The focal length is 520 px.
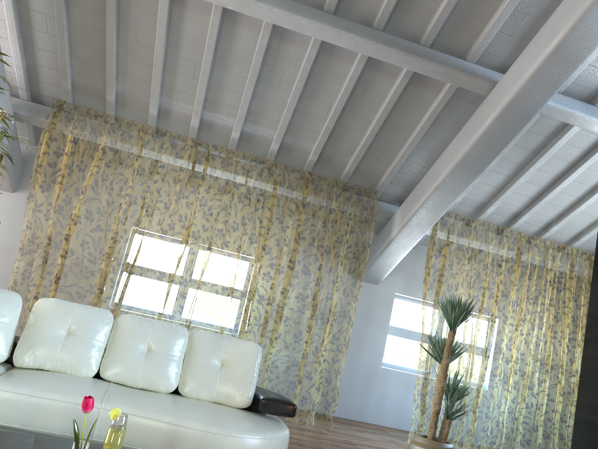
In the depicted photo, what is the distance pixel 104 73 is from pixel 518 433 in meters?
15.1

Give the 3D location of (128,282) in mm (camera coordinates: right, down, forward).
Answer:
(-4891, 1664, 14829)

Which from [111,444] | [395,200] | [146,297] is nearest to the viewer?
[111,444]

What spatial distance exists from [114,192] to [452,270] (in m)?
7.86

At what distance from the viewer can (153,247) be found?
35.8 feet

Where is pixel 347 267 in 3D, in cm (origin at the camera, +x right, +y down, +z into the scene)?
(105, 94, 1133)

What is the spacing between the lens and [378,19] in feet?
13.6

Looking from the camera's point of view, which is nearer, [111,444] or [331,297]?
[111,444]

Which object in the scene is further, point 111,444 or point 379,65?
point 379,65

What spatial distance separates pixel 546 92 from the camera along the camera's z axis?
3.95 meters

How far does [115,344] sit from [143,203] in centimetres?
1250

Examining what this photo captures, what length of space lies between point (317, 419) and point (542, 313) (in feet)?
19.5

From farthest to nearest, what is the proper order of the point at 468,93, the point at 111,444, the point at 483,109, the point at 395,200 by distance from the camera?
the point at 395,200 > the point at 468,93 > the point at 483,109 > the point at 111,444

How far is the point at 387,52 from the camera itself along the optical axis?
416cm

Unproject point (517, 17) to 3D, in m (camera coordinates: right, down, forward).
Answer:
(1.72, -1.64, 4.09)

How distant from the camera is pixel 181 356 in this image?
10.8 ft

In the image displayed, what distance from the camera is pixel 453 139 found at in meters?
4.80

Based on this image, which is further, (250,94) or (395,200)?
(395,200)

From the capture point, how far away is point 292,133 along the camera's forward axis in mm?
5347

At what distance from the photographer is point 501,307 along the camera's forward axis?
478 inches

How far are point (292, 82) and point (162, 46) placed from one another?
47.3 inches

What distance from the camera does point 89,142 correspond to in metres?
11.3

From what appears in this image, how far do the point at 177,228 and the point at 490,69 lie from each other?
8108mm
